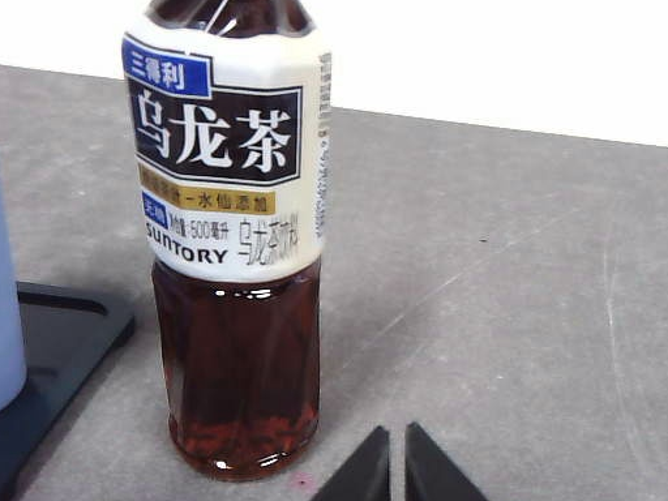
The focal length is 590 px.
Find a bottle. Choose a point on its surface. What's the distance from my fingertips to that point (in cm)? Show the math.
Where the fingertips would meet: pixel (399, 444), depth: about 12.3 cm
Bottle: pixel (226, 69), depth: about 15.3 cm
Forward = object depth - fingertip depth = 15.3 - 12.3 = 3.0 cm
Right of the fingertips: about -4.5 cm
Down from the fingertips: about -9.0 cm
Total distance = sqrt(forward^2 + right^2 + down^2) = sqrt(3.0^2 + (-4.5)^2 + (-9.0)^2) = 10.5 cm
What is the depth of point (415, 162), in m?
0.558
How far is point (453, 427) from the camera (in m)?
0.283
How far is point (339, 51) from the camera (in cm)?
63.7
